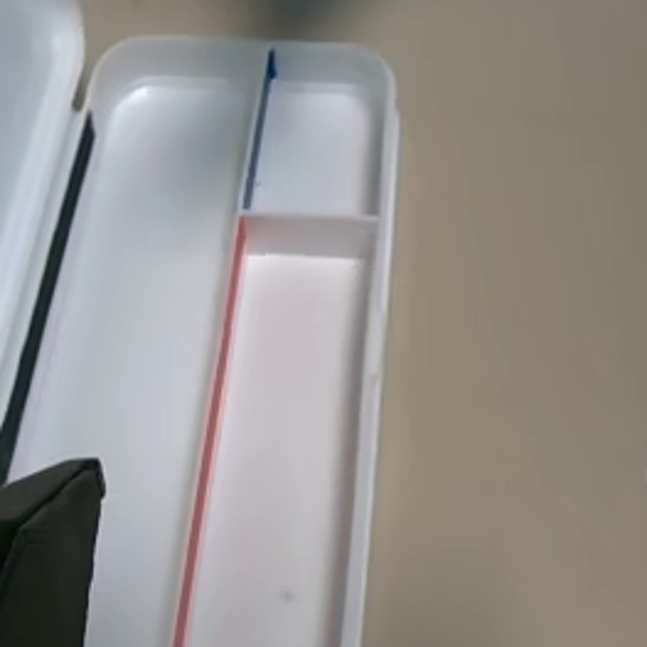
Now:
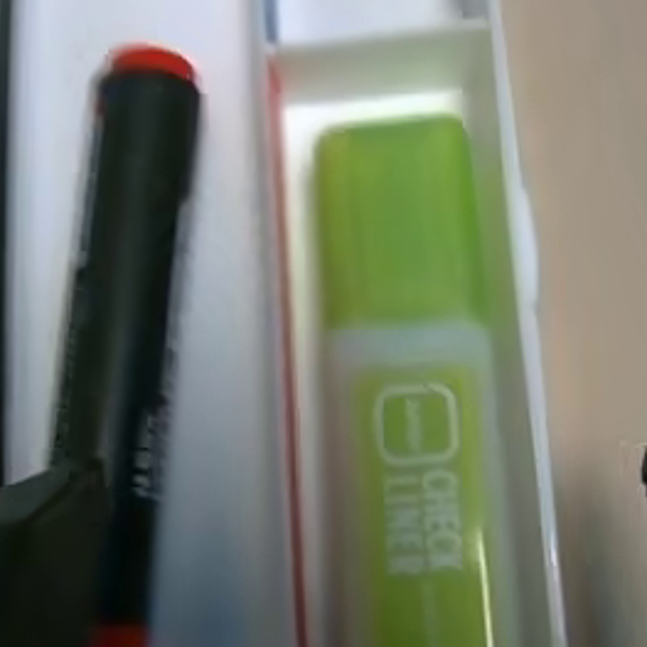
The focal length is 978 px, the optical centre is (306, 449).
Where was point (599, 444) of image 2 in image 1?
[415, 488]
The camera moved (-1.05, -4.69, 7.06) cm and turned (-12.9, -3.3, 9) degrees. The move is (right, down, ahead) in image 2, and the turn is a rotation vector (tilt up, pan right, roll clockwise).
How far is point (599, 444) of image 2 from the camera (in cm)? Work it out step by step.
Same point in image 1: (415, 488)
Lens distortion: small
Corrected for the turn = (415, 488) rotated by (12.9, 3.3, -9) degrees = (462, 243)
Parallax in y = 243 - 444 = -201 px
Pixels from centre = 243 - 449 = -206 px
Depth = (focal length * move down - pixels from centre * move ahead) / parallax = (978 * (-4.69) - (-206) * 7.06) / (-201) = (-4586.82 - (-1454.36)) / (-201) = -3132.46 / (-201) = 15.6 cm
